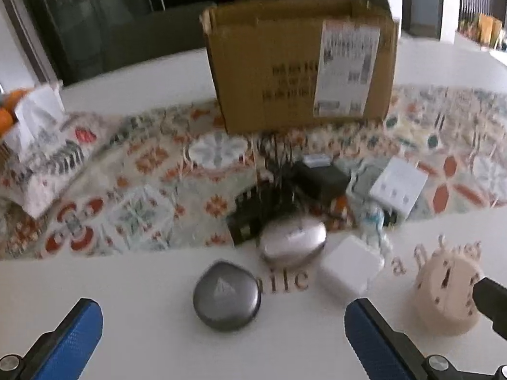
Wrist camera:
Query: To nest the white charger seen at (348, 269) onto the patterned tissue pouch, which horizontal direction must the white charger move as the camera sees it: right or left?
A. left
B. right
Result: A
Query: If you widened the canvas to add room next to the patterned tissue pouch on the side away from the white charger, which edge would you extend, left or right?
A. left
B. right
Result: A
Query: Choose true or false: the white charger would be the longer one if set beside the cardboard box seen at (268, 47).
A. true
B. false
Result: B
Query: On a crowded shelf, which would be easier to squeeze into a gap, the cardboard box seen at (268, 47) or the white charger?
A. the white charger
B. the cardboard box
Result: A
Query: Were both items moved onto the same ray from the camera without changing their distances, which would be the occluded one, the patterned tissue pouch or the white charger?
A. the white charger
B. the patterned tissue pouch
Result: B
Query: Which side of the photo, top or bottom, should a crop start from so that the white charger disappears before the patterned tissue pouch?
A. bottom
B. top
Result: A
